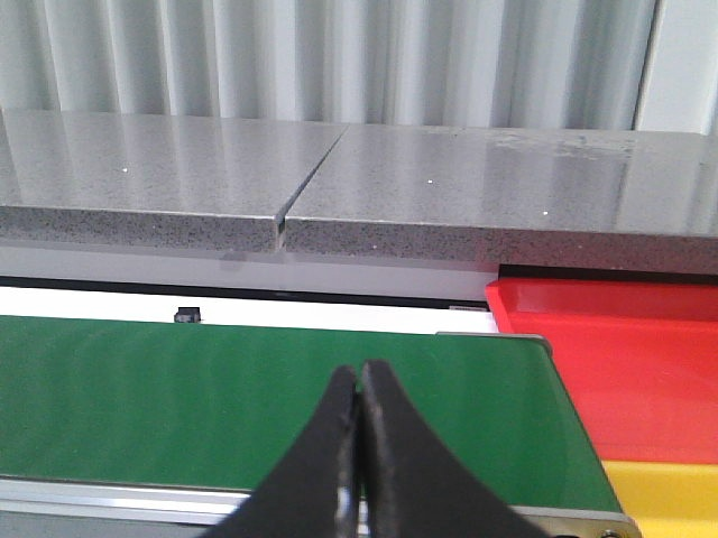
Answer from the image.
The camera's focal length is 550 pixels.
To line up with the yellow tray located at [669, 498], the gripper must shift right.
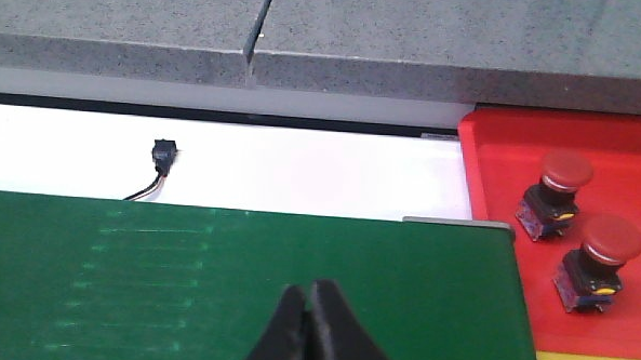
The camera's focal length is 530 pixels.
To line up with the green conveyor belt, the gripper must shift left.
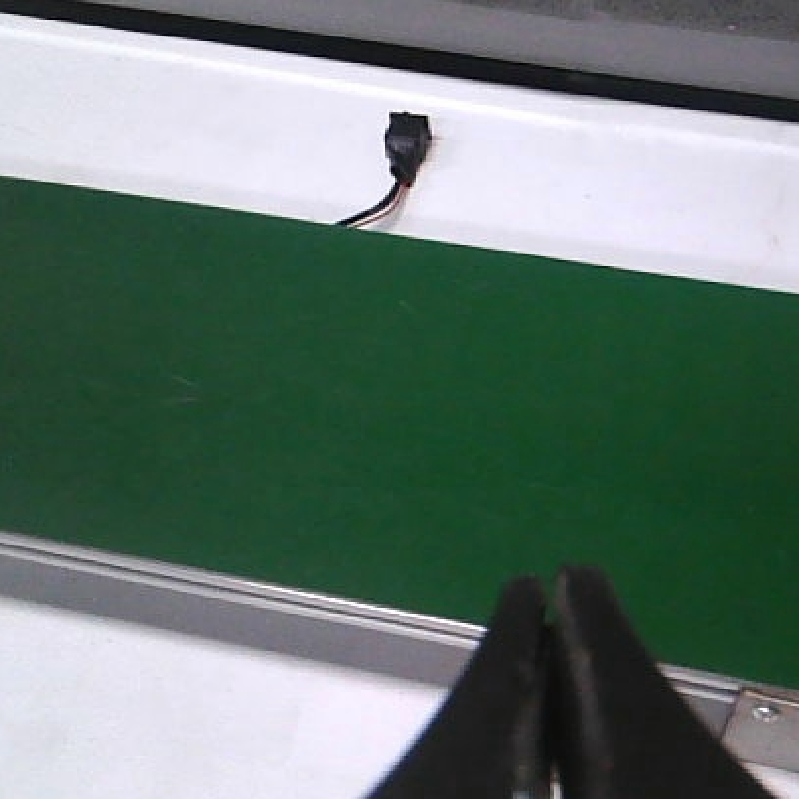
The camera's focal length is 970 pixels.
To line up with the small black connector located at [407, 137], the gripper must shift left.
